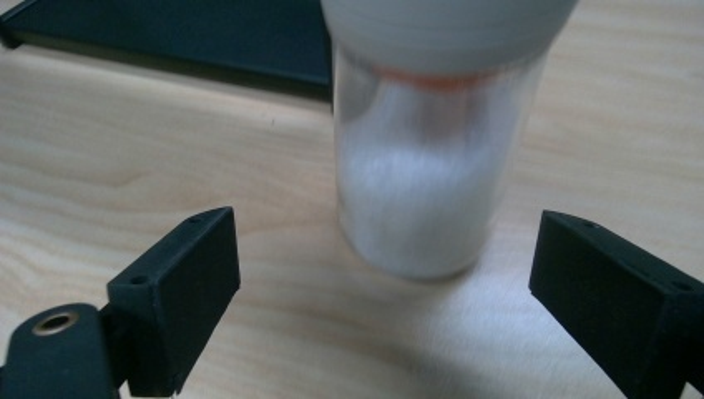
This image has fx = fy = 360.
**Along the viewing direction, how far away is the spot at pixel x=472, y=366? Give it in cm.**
Roughly 15.5 cm from the viewpoint.

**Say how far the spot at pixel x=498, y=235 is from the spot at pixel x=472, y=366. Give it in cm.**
The distance is about 6.8 cm.

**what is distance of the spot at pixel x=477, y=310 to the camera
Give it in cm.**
About 16.8 cm.

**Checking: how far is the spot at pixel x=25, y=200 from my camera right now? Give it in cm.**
21.0 cm.

